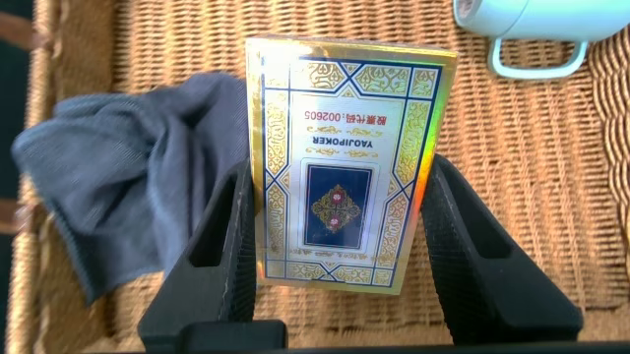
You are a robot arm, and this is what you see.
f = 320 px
How broad is the card box located at [339, 108]?
roughly 5.7 cm
